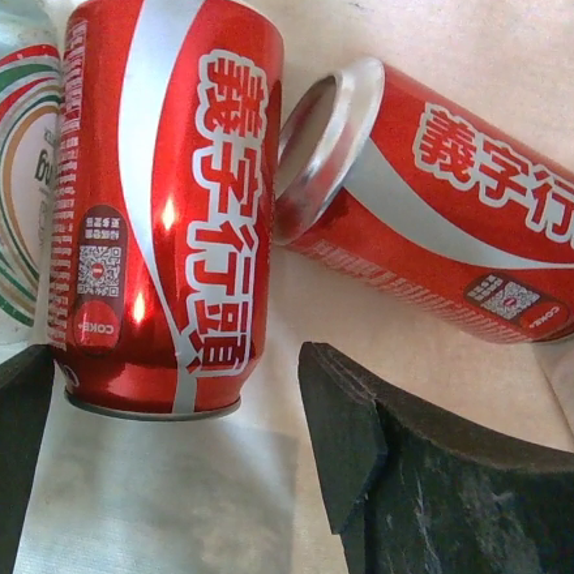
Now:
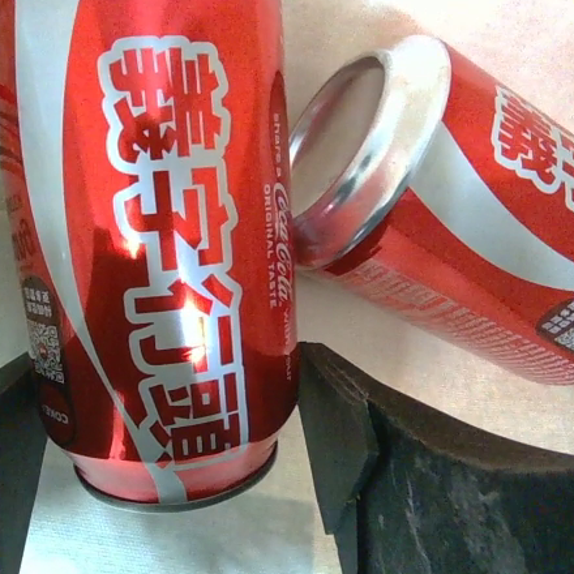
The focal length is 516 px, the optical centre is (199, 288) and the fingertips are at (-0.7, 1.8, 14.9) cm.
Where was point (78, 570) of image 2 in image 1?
[87, 476]
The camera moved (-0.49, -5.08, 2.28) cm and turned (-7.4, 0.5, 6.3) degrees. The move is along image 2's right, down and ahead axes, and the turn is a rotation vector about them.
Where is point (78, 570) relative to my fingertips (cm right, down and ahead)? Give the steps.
Match in image 1: (87, 476)
Lens distortion: small
Corrected for the turn = (87, 476) rotated by (7.4, -0.5, -6.3) degrees = (104, 415)
Shift in y = 415 - 570 = -155 px
Pixels from centre = 415 - 288 = 127 px
Depth = (focal length * move down - pixels from centre * move ahead) / shift = (516 * (-5.08) - 127 * 2.28) / (-155) = (-2621.28 - 289.56) / (-155) = -2910.84 / (-155) = 18.8 cm
Right of the camera ~ -4.5 cm
Down from the camera ~ 10.4 cm
From the fingertips = (right, down, depth) - fingertips = (-4.5, 10.4, 18.8) - (-0.7, 1.8, 14.9) = (-3.8, 8.6, 3.9) cm
Would the fingertips close on that exact spot? no
